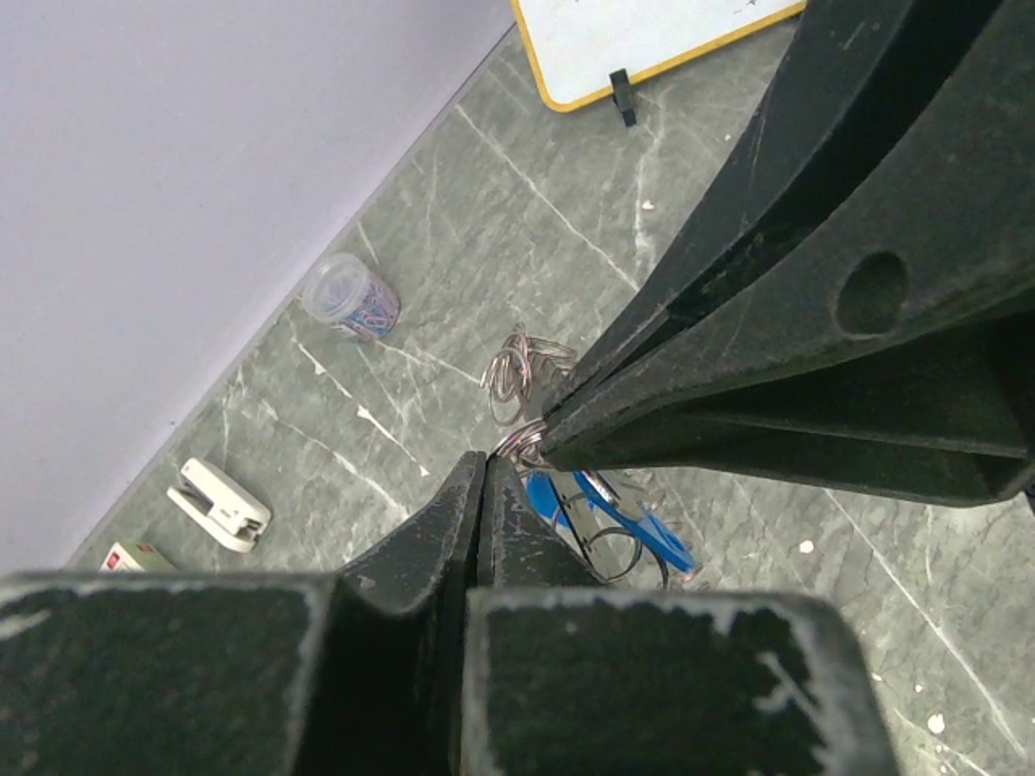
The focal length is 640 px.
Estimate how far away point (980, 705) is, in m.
0.29
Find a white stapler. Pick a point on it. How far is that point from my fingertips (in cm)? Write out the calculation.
Where the fingertips would meet: at (521, 472), depth ≈ 14.9 cm
White stapler: at (211, 497), depth ≈ 51.2 cm
Ahead = object depth − fingertip depth = 51.2 − 14.9 = 36.3 cm
Right of the fingertips ≈ -24.9 cm
Down from the fingertips ≈ 6.6 cm
Total distance = √(ahead² + right² + down²) = √(36.3² + (-24.9)² + 6.6²) = 44.5 cm
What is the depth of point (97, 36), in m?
0.43
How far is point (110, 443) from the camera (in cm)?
59.1
